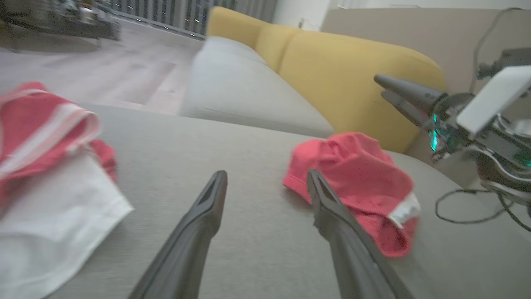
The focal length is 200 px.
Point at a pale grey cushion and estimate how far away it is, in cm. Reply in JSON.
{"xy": [238, 94], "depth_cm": 70.6}
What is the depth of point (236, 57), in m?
1.313
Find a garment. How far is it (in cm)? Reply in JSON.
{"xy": [371, 185], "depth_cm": 29.9}
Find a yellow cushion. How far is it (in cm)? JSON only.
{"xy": [275, 36], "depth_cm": 188.8}
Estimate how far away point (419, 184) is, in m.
0.475
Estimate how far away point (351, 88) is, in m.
0.805
